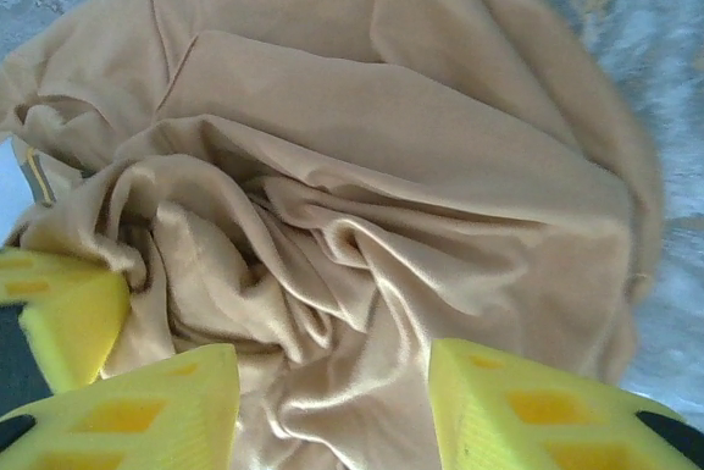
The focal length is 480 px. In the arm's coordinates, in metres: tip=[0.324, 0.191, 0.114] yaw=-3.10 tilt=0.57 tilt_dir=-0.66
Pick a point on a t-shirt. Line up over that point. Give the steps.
T-shirt: at (339, 256)
Going straight down, the gripper lands at: (414, 286)
Error right in the picture ≈ -0.024 m
Error up in the picture ≈ 0.007 m
Picture right, in the arm's axes = (cos(yaw), sin(yaw)) = (cos(-3.10), sin(-3.10)) = (-0.999, -0.042)
Picture up, in the arm's axes = (-sin(yaw), cos(yaw)) = (0.042, -0.999)
Move = error right × picture right + error up × picture up = -0.024 × (-0.999, -0.042) + 0.007 × (0.042, -0.999) = (0.024, -0.006) m
Goal = tip + move = (0.324, 0.191) + (0.024, -0.006) = (0.348, 0.185) m
Length of the move = √(0.024² + (-0.006)²) = 0.025 m
Lined up before the move (within 0.02 m)? 0.025 ≥ 0.02, so no
